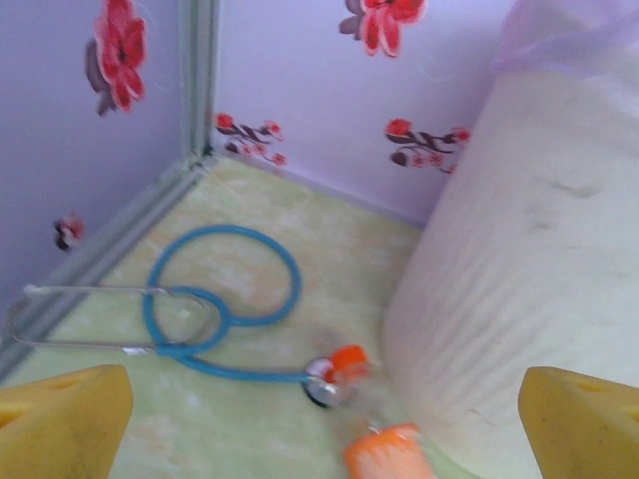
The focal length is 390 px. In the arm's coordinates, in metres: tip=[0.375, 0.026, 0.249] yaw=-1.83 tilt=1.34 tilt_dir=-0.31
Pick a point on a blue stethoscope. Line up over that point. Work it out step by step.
Blue stethoscope: pixel (220, 308)
Spot straight below the gripper: below the picture
Error right in the picture: about -0.047 m
Error up in the picture: about 0.165 m
Picture right, in the arm's axes = (cos(yaw), sin(yaw)) = (cos(-1.83), sin(-1.83)) = (-0.256, -0.967)
Picture up, in the arm's axes = (-sin(yaw), cos(yaw)) = (0.967, -0.256)
Move = error right * picture right + error up * picture up = -0.047 * (-0.256, -0.967) + 0.165 * (0.967, -0.256) = (0.172, 0.003) m
Target = tip + move = (0.375, 0.026) + (0.172, 0.003) = (0.547, 0.029) m
Length of the move = sqrt(0.172^2 + 0.003^2) = 0.172 m
Already lined up (within 0.02 m)? 0.172 >= 0.02, so no
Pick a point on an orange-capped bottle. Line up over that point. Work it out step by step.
Orange-capped bottle: pixel (384, 454)
Spot straight below the gripper: below the picture
Error right in the picture: about 0.085 m
Error up in the picture: about 0.044 m
Picture right, in the arm's axes = (cos(yaw), sin(yaw)) = (cos(-1.83), sin(-1.83)) = (-0.256, -0.967)
Picture up, in the arm's axes = (-sin(yaw), cos(yaw)) = (0.967, -0.256)
Move = error right * picture right + error up * picture up = 0.085 * (-0.256, -0.967) + 0.044 * (0.967, -0.256) = (0.021, -0.093) m
Target = tip + move = (0.375, 0.026) + (0.021, -0.093) = (0.396, -0.067) m
Length of the move = sqrt(0.021^2 + (-0.093)^2) = 0.095 m
Already lined up (within 0.02 m)? 0.095 >= 0.02, so no
